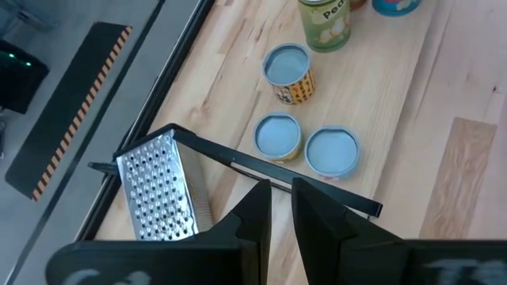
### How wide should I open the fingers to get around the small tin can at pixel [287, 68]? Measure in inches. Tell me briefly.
It's about 2.3 in across.

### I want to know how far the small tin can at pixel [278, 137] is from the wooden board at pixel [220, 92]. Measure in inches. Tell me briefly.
~7.7 in

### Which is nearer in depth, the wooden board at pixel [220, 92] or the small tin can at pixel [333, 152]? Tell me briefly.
Looks like the small tin can.

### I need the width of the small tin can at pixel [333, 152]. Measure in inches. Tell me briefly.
That'd be about 2.6 in.

